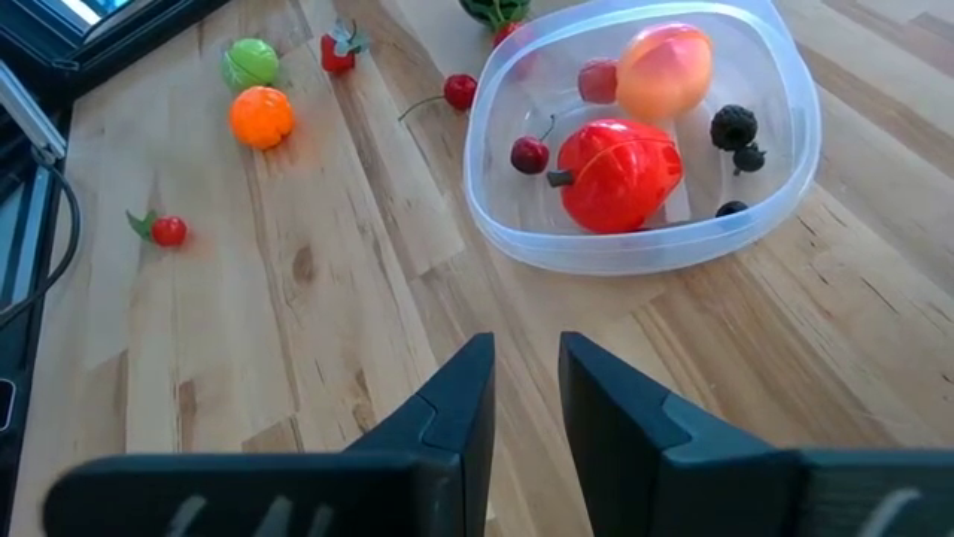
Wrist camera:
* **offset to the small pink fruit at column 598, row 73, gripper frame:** 6.3cm right, then 6.6cm up, then 24.4cm forward
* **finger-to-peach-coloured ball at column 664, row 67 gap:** 21.8cm
